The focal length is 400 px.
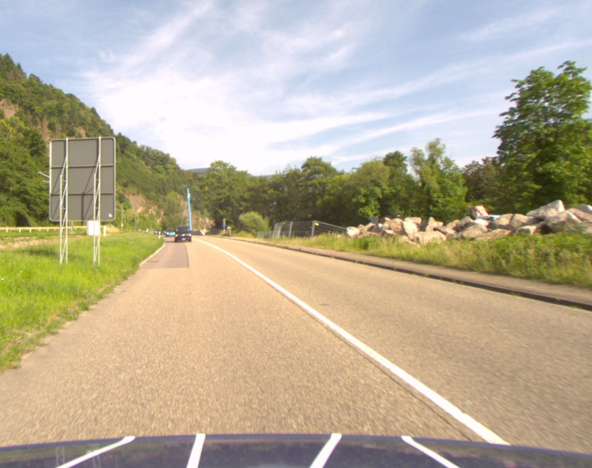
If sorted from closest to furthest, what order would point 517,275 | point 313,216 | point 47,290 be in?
point 47,290 < point 517,275 < point 313,216

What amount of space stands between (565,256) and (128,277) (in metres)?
11.8

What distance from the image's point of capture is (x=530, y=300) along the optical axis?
9.01 meters

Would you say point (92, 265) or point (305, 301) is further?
point (92, 265)

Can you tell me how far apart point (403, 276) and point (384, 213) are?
39465 mm

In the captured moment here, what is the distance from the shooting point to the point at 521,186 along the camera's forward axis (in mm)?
42571

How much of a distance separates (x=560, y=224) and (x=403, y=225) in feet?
30.8

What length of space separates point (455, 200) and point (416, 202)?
9958 mm

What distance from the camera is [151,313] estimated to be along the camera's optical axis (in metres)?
7.69

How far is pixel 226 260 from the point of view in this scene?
20.8 meters

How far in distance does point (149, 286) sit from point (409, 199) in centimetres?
4414

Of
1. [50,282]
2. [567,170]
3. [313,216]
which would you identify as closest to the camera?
[50,282]

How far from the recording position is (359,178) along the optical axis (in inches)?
1988

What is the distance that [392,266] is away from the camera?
15916 mm

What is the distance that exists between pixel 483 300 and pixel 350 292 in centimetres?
271

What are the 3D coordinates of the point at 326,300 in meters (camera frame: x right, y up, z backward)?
(0.57, -1.51, -9.53)

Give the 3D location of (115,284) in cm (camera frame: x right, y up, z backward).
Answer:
(-519, -145, -1065)

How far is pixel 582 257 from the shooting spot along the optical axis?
437 inches

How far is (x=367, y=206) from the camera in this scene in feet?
168

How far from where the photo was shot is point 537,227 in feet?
57.5

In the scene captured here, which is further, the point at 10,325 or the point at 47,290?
the point at 47,290

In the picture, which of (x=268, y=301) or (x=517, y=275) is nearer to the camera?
(x=268, y=301)

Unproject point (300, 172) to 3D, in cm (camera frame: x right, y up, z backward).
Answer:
(-11, 1031, -6911)
